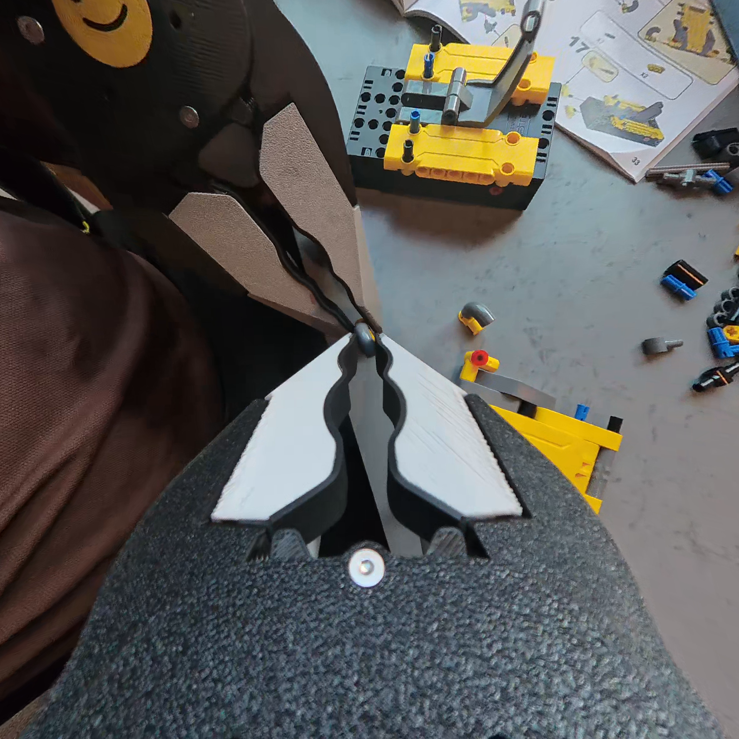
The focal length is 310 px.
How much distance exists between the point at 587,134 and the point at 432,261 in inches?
4.55

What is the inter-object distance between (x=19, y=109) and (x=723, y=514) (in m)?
0.432

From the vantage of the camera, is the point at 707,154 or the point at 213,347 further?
the point at 213,347

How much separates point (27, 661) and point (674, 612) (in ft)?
1.129

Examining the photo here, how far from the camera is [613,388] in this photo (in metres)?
0.161

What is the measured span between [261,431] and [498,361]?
4.72 inches

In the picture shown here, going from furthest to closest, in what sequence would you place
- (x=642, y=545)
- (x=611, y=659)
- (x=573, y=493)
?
1. (x=642, y=545)
2. (x=573, y=493)
3. (x=611, y=659)

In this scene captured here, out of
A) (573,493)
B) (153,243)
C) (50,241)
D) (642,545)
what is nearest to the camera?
(573,493)

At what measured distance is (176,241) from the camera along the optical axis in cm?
12.5

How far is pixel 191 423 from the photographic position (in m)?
0.235

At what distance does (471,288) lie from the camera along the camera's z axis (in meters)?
0.176

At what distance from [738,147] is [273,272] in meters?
0.252

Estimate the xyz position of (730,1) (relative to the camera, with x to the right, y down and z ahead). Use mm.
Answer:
(202, -206, 173)

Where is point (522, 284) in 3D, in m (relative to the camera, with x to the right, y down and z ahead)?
(0.086, -0.048, 0.174)

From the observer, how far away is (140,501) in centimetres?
19.9

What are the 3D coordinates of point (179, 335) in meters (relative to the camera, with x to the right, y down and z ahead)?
(-0.150, -0.026, 0.244)

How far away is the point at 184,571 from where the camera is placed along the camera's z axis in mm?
55

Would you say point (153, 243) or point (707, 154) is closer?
point (153, 243)

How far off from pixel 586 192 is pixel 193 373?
0.958 ft

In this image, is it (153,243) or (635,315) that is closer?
(153,243)

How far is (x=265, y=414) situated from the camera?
0.294 ft

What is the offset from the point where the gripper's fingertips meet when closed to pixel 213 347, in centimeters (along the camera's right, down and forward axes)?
(-14.3, -0.6, 13.3)

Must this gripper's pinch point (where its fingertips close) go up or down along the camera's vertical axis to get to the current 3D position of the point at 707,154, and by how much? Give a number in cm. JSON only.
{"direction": "up", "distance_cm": 10.4}

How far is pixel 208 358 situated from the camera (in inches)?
10.48

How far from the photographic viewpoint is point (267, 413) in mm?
90

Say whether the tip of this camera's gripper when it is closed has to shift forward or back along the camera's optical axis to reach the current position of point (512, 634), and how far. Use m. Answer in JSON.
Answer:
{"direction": "back", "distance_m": 0.108}

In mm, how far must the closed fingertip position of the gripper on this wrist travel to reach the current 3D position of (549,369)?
99
